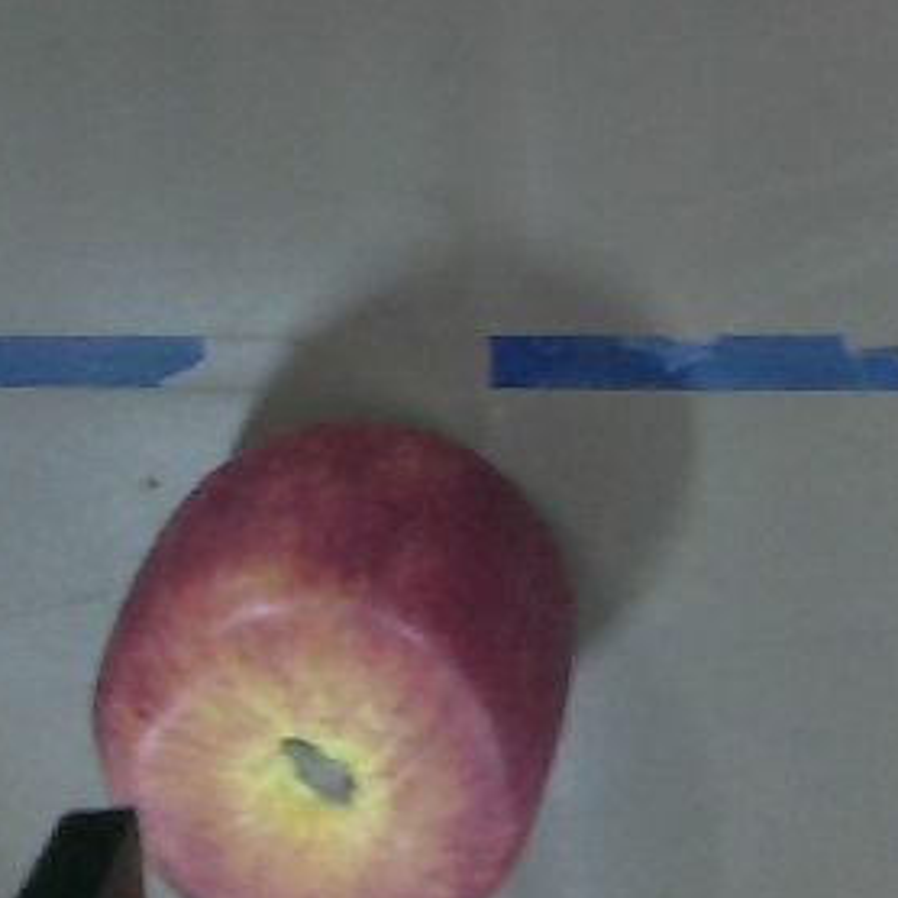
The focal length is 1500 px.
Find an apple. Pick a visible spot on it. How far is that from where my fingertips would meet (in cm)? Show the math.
Where the fingertips would meet: at (593, 838), depth ~ 16.0 cm
Apple: at (340, 641), depth ~ 21.3 cm
Ahead = object depth - fingertip depth = 21.3 - 16.0 = 5.3 cm
Right of the fingertips ~ -3.2 cm
Down from the fingertips ~ -0.9 cm
Total distance = sqrt(ahead**2 + right**2 + down**2) = sqrt(5.3**2 + (-3.2)**2 + (-0.9)**2) = 6.3 cm
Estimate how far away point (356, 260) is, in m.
0.25
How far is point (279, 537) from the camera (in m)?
0.22
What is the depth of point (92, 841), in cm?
13.7
